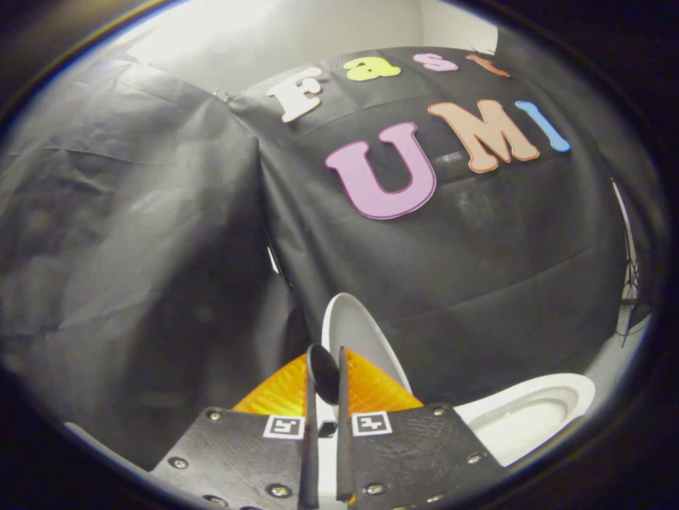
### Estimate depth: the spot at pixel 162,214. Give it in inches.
14.2 inches

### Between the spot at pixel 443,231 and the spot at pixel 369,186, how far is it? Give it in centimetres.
27.3 centimetres

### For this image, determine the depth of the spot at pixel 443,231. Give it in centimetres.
62.8 centimetres

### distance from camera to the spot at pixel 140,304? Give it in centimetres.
26.1 centimetres

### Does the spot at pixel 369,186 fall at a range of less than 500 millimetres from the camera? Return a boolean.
false

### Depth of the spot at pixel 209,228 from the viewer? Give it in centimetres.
43.0 centimetres

